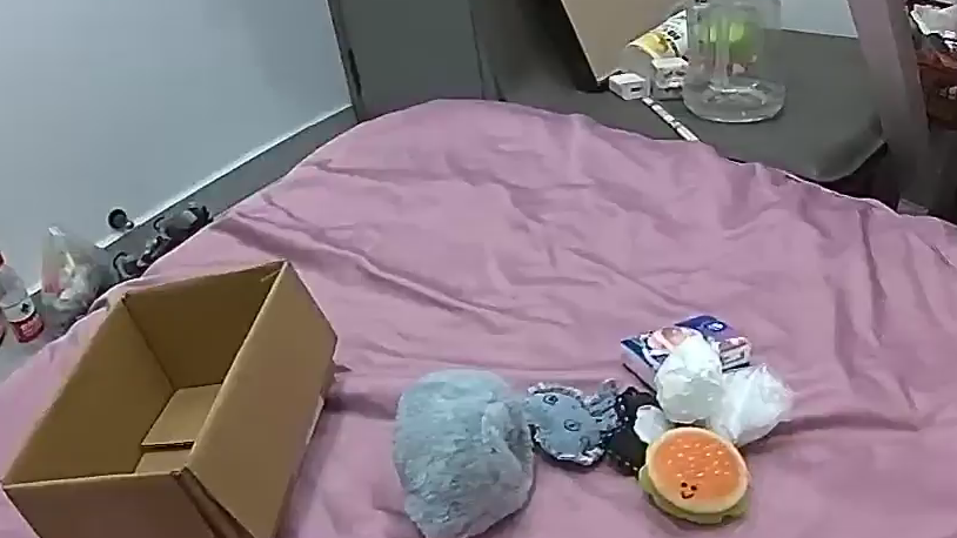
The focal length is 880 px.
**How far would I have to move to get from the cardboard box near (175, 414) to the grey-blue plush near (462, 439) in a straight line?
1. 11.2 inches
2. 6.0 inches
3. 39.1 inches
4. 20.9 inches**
1. 11.2 inches

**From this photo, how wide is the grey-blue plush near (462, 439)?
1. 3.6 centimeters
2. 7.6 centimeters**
2. 7.6 centimeters

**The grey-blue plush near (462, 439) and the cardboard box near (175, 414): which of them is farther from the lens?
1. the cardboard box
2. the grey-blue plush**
1. the cardboard box

